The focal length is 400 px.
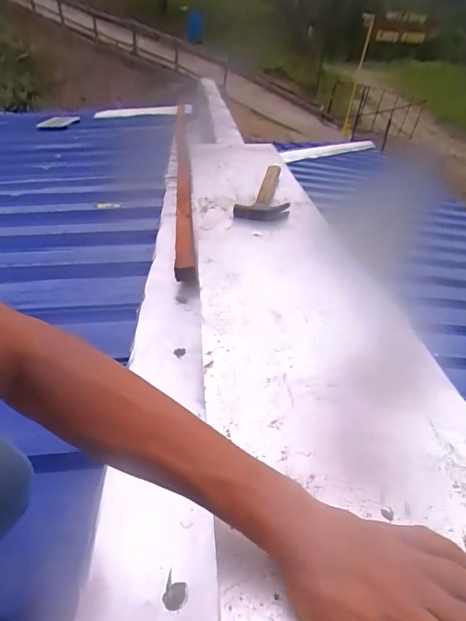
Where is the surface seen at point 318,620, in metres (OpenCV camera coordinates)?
(0.056, 0.203, 0.260)

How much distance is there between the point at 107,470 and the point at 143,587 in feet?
0.64

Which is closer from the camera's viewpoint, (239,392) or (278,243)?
(239,392)

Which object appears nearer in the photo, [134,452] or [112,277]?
[134,452]

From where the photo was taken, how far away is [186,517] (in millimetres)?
633

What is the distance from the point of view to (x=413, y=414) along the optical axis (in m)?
0.44

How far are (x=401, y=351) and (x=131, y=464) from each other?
1.220 feet

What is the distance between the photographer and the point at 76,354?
0.29 meters

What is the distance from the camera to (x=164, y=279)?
1.20 meters

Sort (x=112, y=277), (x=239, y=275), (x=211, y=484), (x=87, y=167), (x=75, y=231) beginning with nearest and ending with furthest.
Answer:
(x=211, y=484), (x=239, y=275), (x=112, y=277), (x=75, y=231), (x=87, y=167)

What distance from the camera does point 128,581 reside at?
573 mm

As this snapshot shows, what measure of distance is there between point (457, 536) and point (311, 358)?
233 mm

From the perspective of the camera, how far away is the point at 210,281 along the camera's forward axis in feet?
2.12

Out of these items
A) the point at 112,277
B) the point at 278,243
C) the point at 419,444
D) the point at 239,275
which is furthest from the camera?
the point at 112,277

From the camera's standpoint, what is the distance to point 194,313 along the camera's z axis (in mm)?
1083

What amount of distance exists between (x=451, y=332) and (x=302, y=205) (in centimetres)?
144.5

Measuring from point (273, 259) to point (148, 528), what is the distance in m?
0.50

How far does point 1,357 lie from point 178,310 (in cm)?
87.0

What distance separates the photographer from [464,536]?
33.0 centimetres

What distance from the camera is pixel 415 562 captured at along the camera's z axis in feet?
0.94

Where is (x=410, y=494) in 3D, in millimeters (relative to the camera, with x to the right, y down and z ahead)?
(160, 166, 357)

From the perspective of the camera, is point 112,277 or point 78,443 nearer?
point 78,443

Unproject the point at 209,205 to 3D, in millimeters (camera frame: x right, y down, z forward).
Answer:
(-54, -247, 935)
